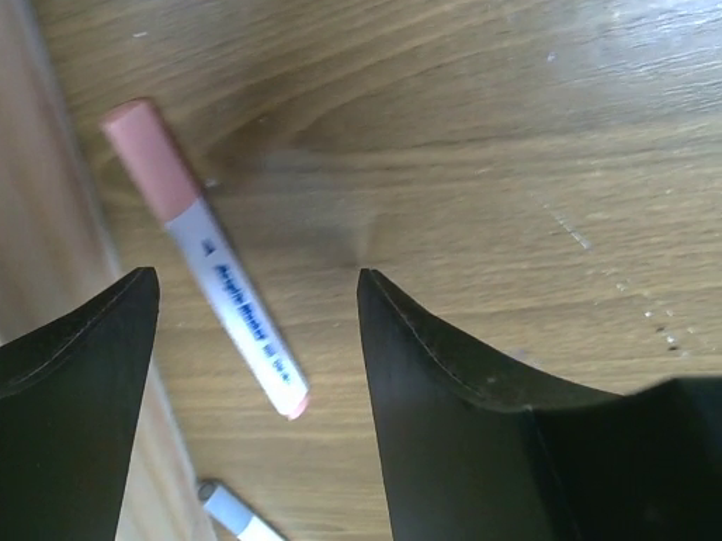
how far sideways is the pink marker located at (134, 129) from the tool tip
Left 0.030 m
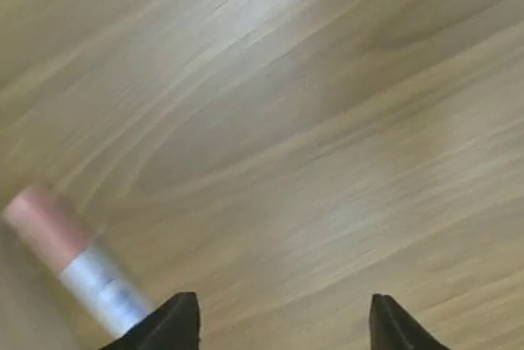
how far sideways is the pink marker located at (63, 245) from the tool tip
Left 0.086 m
